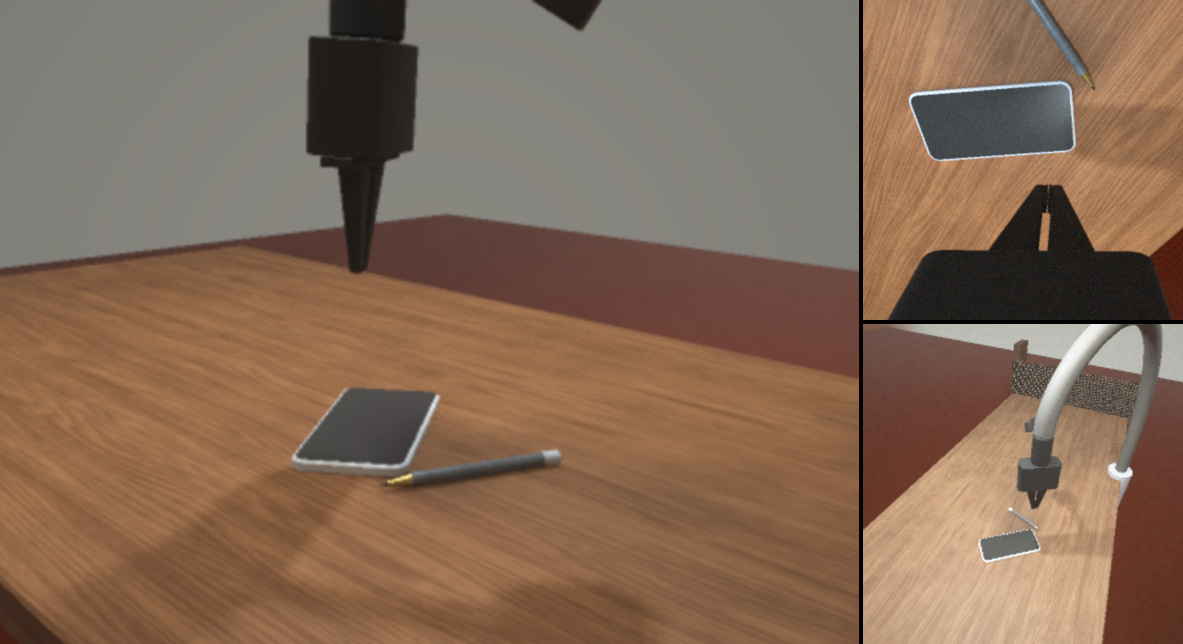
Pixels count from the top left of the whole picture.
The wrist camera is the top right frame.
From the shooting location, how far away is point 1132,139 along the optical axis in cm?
29.6

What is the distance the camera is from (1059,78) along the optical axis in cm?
27.4

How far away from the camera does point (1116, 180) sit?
1.067 feet

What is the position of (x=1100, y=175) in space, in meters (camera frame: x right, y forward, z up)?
(0.088, 0.325, -0.018)

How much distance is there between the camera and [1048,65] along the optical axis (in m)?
0.27

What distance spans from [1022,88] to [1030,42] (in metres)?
0.04

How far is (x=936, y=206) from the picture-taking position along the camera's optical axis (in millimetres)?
377

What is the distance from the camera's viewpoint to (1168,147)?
29.5 centimetres

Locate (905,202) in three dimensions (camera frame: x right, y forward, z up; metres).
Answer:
(-0.139, 0.379, -0.051)

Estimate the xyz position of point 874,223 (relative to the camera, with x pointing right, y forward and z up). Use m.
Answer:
(-0.184, 0.404, -0.080)

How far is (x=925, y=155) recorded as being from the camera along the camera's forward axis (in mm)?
339

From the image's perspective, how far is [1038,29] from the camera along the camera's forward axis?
0.25 meters

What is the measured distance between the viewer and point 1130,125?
11.35 inches
